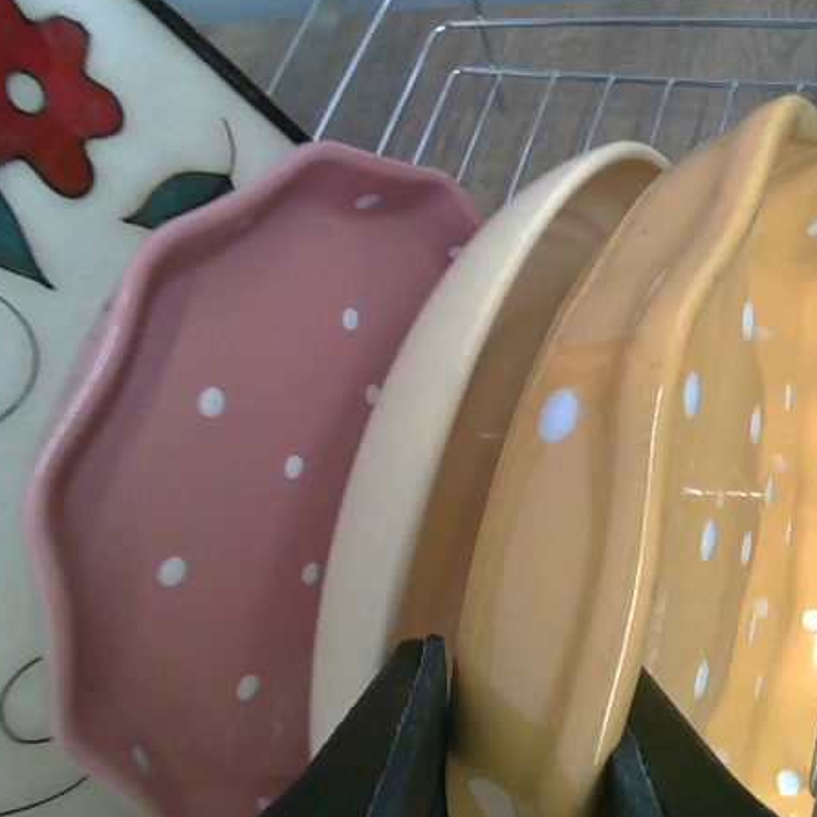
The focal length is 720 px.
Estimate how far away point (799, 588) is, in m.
0.208
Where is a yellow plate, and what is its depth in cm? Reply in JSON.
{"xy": [720, 345], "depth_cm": 15.4}
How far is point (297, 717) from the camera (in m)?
0.205
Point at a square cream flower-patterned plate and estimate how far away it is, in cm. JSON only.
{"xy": [83, 119], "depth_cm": 17.5}
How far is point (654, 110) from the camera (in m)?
0.372
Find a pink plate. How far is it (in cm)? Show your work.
Pixel: (184, 497)
Endpoints: (117, 785), (321, 144)
Size in the image = √((321 − 117)² + (785 − 144)²) = 673 px
True size ≈ 15.1 cm
Depth = focal length × true size / size in the image = 720 × 15.1 / 673 = 16.2 cm
